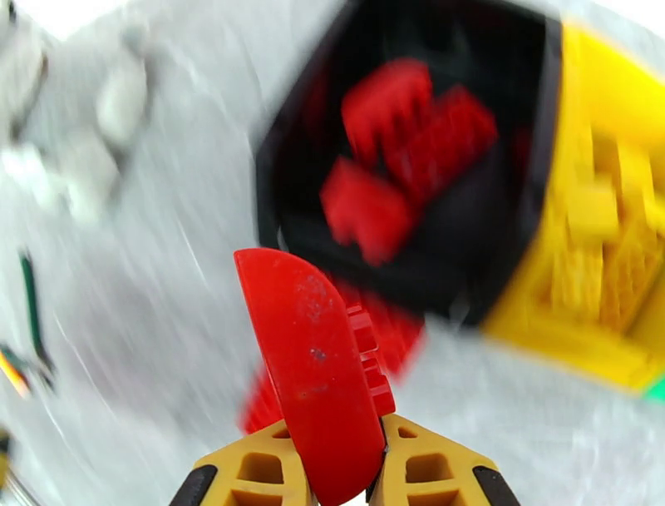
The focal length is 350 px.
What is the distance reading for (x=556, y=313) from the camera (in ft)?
0.459

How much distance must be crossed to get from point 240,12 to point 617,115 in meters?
0.326

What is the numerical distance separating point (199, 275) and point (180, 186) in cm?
6.9

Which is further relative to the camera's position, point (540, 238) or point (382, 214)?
point (382, 214)

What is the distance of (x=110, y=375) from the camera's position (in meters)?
0.218

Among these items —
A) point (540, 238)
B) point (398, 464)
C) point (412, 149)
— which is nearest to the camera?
point (398, 464)

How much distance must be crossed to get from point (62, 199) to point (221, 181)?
0.192m

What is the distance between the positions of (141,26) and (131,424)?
0.357 meters

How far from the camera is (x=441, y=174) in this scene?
18.2 centimetres

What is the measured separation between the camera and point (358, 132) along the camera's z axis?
180mm

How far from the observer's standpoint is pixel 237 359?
20.4 centimetres

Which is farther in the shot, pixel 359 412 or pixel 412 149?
pixel 412 149

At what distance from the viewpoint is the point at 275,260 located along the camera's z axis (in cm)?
6.8

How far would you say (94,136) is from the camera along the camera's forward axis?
206mm

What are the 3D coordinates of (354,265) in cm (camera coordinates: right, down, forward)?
(0.6, 0.5, 16.3)

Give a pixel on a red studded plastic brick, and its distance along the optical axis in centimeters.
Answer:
[311,366], 6.5 centimeters

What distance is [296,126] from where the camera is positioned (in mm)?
147

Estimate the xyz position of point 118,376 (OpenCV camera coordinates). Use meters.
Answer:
(-0.172, 0.093, 0.216)
